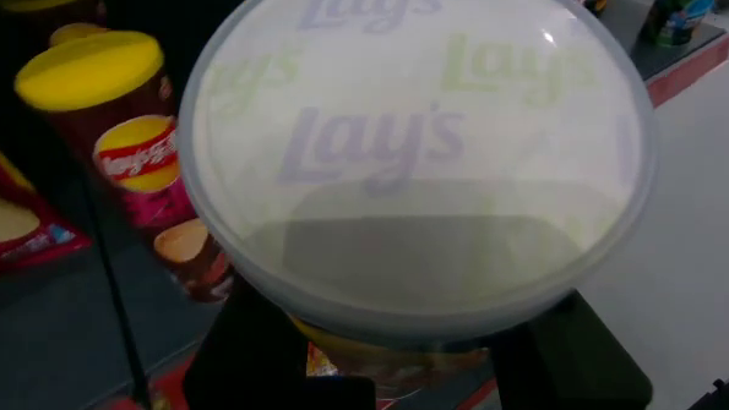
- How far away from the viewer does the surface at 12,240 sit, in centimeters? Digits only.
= 36.1
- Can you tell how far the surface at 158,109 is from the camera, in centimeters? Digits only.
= 22.4
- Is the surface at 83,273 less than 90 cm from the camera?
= yes
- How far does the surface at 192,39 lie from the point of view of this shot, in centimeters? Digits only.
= 46.9
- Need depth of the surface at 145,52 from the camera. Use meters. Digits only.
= 0.220
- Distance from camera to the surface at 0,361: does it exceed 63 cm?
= no
